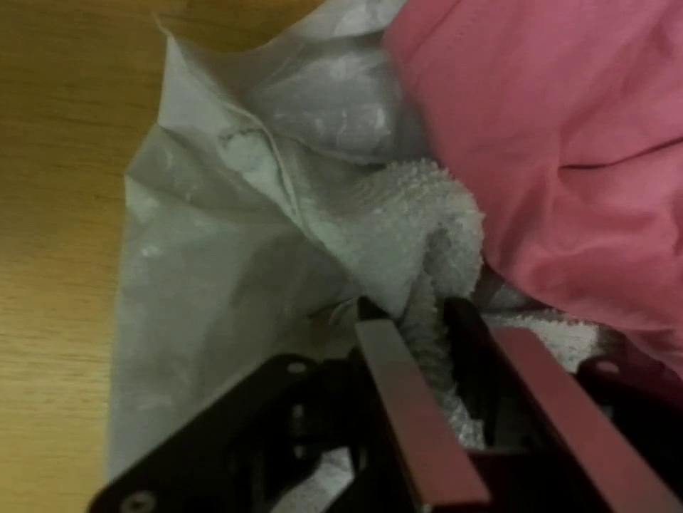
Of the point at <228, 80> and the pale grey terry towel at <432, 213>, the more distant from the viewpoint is the point at <228, 80>.
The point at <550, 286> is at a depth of 16.5 centimeters.
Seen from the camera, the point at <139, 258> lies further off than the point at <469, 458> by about 7.2 centimeters.
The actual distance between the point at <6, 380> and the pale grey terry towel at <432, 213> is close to 20.0 centimeters.
